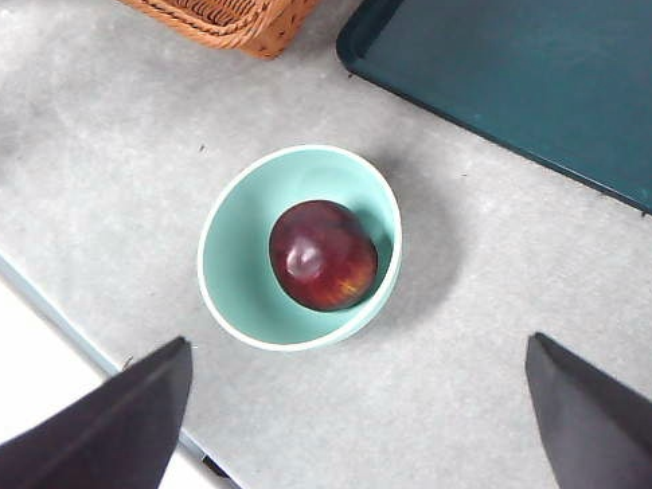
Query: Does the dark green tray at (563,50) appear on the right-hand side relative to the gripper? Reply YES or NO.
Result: YES.
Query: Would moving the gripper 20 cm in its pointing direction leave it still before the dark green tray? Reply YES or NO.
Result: YES.
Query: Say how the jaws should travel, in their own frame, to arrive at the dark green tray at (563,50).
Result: 13.1 cm to the right, 2.6 cm up, 29.6 cm forward.
